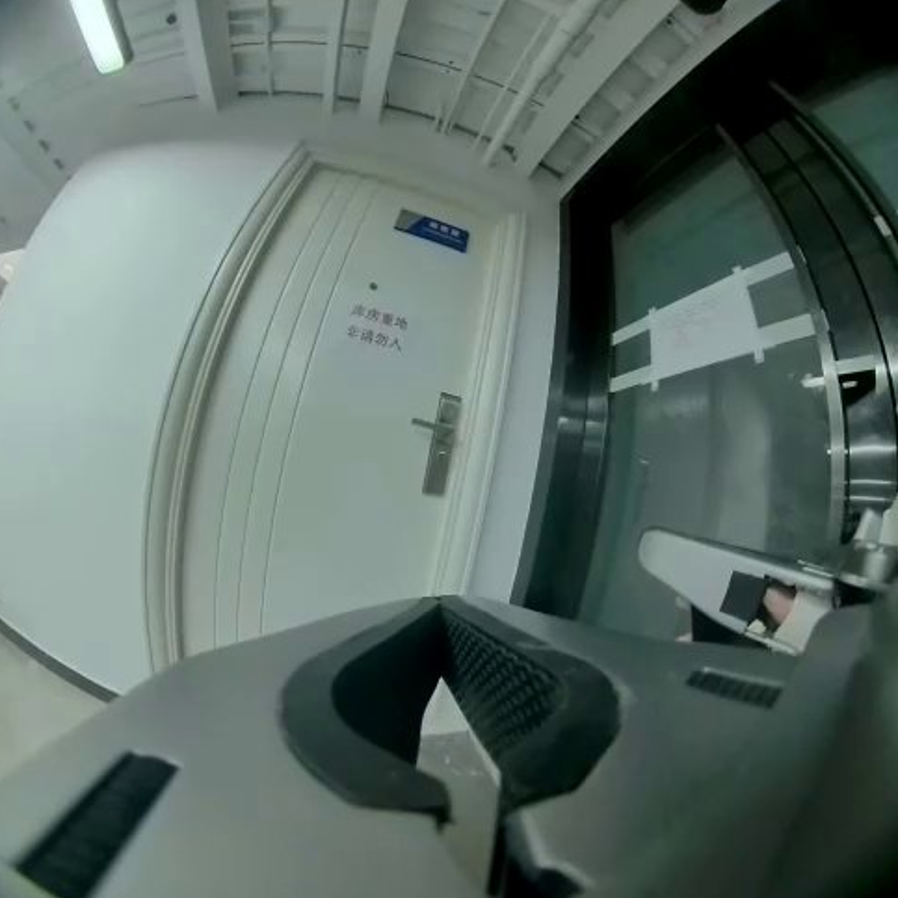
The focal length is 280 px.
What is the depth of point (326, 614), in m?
0.827
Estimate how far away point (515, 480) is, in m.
0.951
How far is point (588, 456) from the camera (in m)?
0.894
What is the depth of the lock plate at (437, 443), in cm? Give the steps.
Actual size ≈ 33.1 cm
Opposite edges: (422, 491), (441, 393)
Apparent size = sqrt((441 - 422)^2 + (491 - 393)^2) = 100 px
Depth = focal length * actual size / apparent size = 280 * 33.1 / 100 = 92.7 cm
